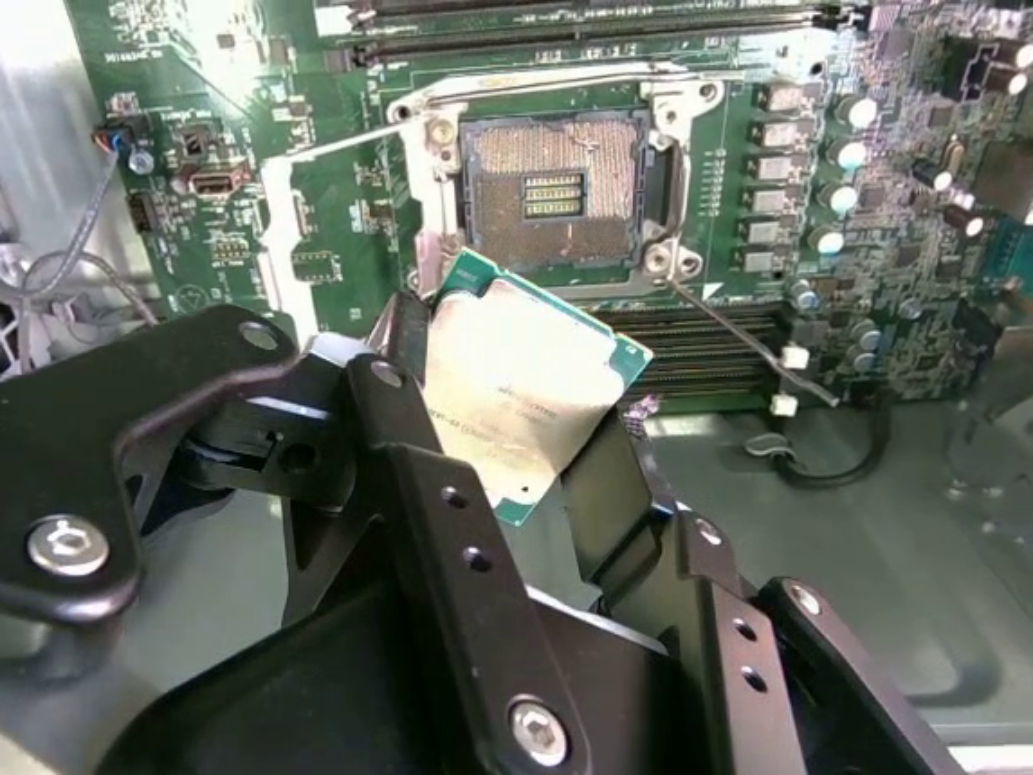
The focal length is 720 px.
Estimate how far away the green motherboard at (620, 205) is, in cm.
22.9
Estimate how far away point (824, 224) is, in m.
0.238
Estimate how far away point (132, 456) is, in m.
0.079
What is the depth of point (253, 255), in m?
0.251
